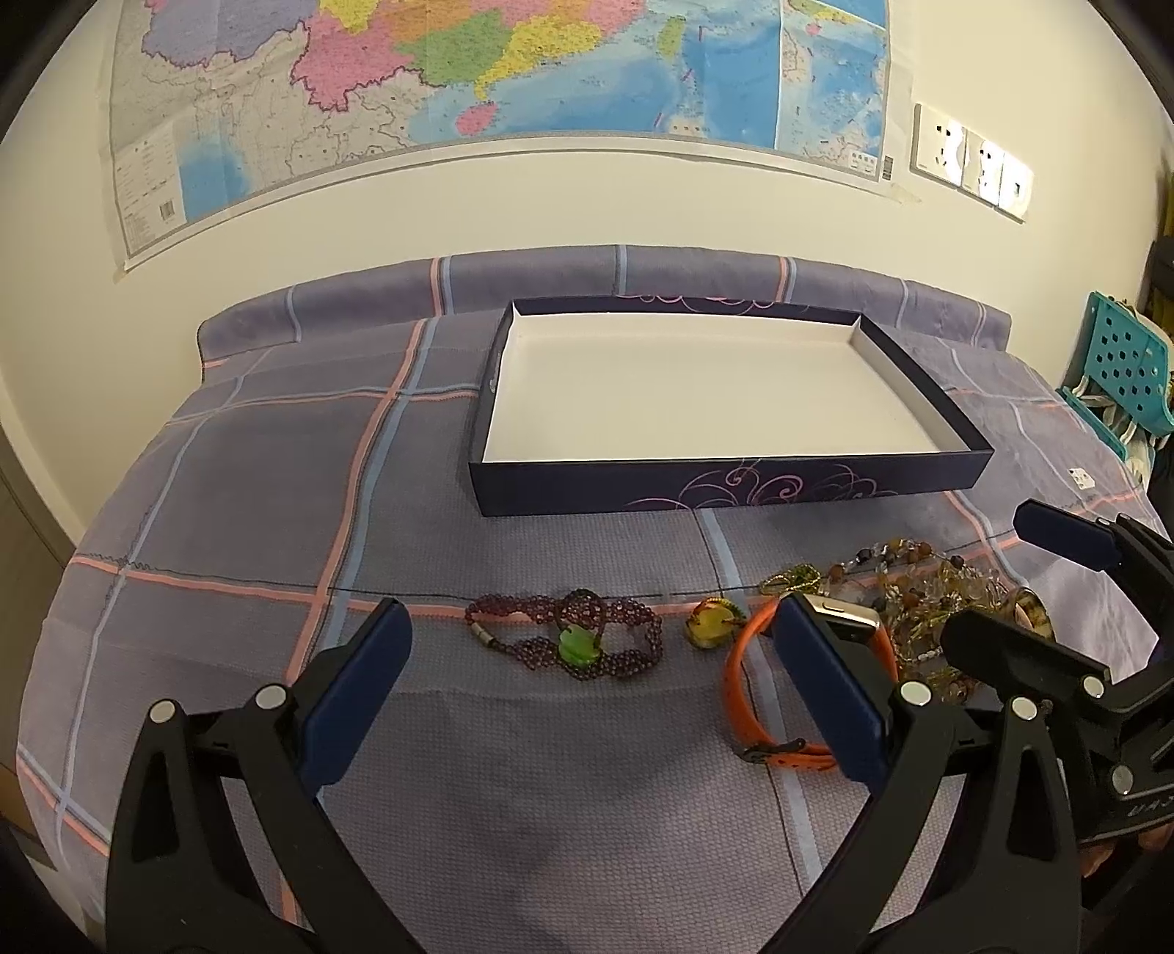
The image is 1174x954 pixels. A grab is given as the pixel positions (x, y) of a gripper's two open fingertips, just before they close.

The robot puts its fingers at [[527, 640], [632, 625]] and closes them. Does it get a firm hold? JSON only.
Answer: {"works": true}

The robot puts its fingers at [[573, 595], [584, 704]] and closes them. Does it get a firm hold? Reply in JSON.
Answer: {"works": false, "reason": "slips"}

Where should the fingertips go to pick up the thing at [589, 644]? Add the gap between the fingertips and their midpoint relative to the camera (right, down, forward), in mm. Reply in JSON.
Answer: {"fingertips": [[531, 647], [634, 644]], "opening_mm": 37, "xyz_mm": [-3, 60, 150]}

